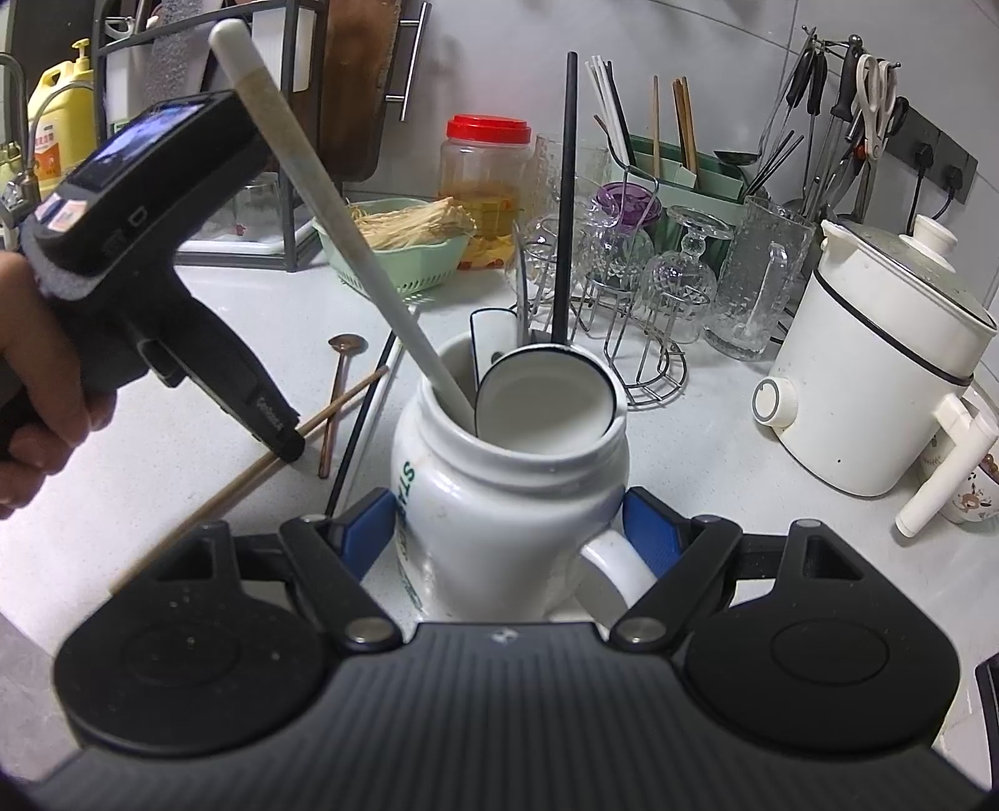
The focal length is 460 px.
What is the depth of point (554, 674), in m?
0.048
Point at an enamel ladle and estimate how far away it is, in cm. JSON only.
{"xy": [544, 406], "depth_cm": 13.3}
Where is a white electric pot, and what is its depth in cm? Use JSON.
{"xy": [875, 375], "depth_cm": 24.5}
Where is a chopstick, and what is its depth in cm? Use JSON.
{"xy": [350, 397], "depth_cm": 30.9}
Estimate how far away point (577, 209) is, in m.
0.359
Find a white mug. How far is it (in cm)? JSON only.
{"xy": [500, 500], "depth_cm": 11.2}
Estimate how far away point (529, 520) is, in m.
0.112
